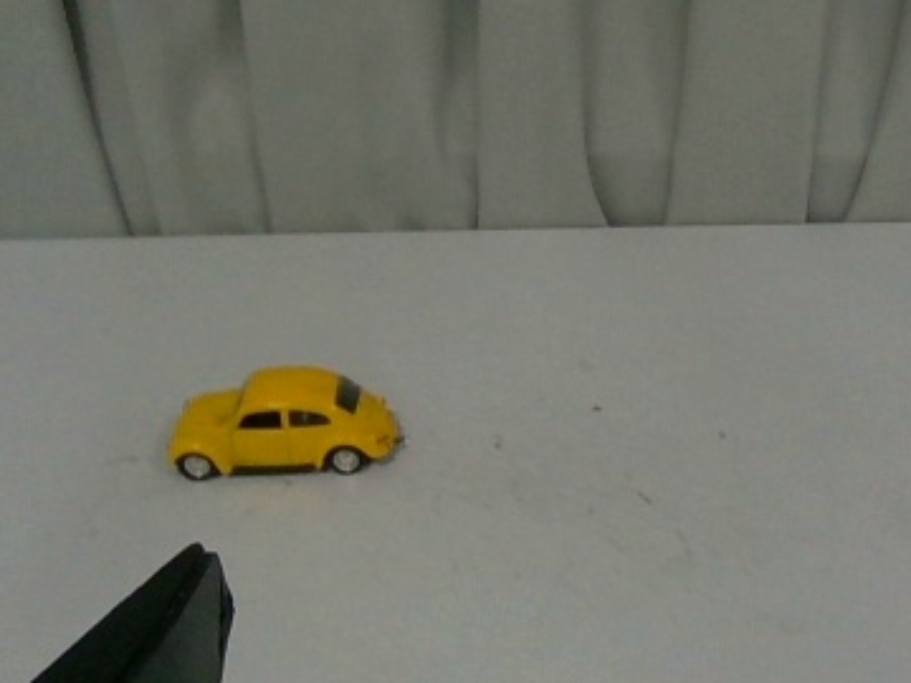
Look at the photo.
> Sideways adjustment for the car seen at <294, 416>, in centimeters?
Around 10.9 cm left.
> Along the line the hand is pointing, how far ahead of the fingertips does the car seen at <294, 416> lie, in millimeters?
314 mm more.
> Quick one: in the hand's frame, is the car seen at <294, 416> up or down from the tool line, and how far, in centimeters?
It's 20.5 cm down.
